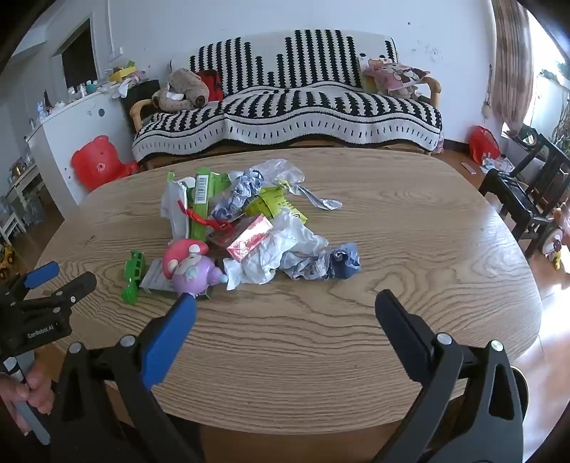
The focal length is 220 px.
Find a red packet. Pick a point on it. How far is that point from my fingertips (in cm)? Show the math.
Where the fingertips would meet: pixel (288, 293), depth ≈ 12.9 cm
Red packet: pixel (250, 230), depth ≈ 22.8 cm
Ahead = object depth − fingertip depth = 22.8 − 12.9 = 9.9 cm
Right of the fingertips ≈ -3.9 cm
Down from the fingertips ≈ -3.9 cm
Straight-line distance = √(ahead² + right² + down²) = √(9.9² + (-3.9)² + (-3.9)²) = 11.3 cm
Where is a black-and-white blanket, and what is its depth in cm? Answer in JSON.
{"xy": [260, 114], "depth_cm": 86.3}
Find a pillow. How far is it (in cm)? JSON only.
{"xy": [392, 76], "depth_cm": 82.2}
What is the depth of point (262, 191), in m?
0.305
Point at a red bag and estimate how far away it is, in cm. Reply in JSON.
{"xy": [210, 77], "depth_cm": 109.5}
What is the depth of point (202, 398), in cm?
15.4
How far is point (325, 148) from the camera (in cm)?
50.1
